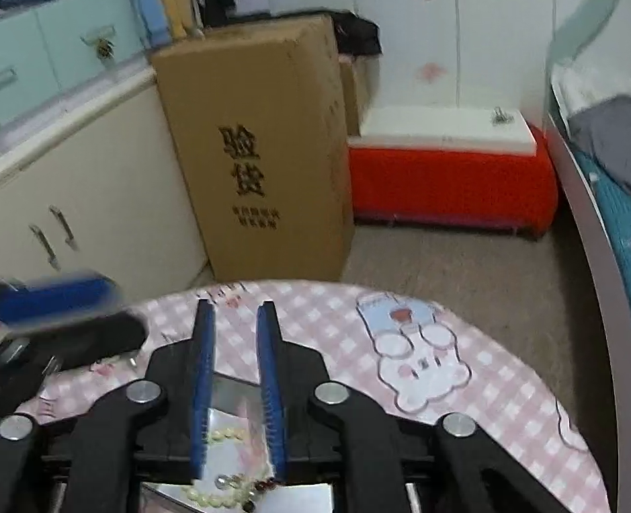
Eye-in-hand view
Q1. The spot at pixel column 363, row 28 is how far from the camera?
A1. About 1.23 m.

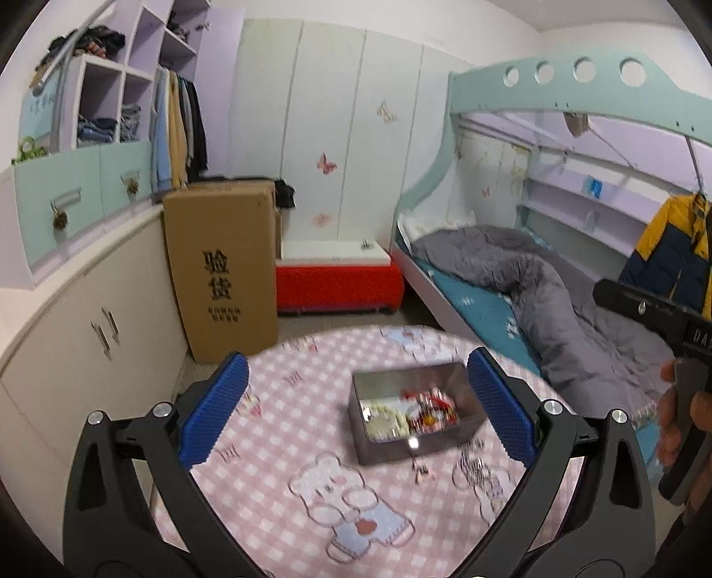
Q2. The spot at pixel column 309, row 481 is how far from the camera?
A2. About 0.22 m.

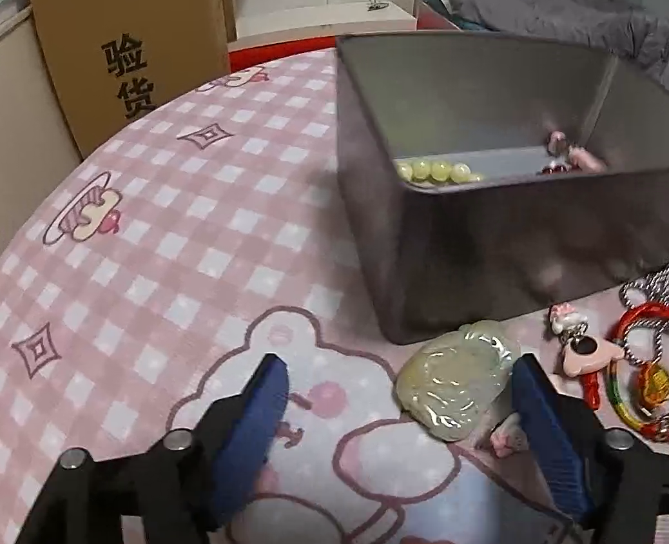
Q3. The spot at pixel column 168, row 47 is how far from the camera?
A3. About 0.76 m.

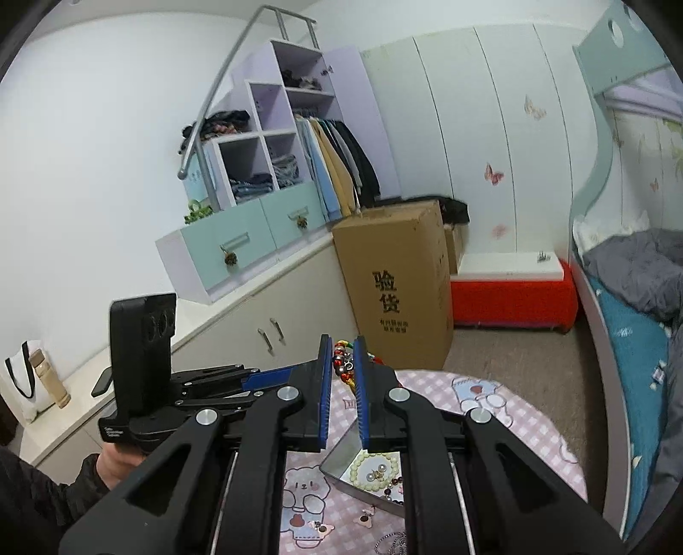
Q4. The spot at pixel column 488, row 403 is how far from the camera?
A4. About 0.32 m.

